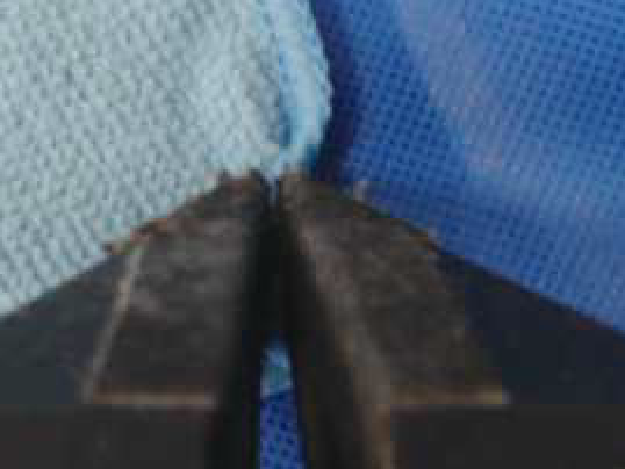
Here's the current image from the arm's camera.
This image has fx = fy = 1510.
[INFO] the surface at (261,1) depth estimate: 6.0 inches
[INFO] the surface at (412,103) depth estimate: 6.2 inches
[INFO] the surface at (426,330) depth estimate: 4.1 inches
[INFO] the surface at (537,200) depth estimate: 6.2 inches
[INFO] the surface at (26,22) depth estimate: 5.9 inches
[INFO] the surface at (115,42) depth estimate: 5.9 inches
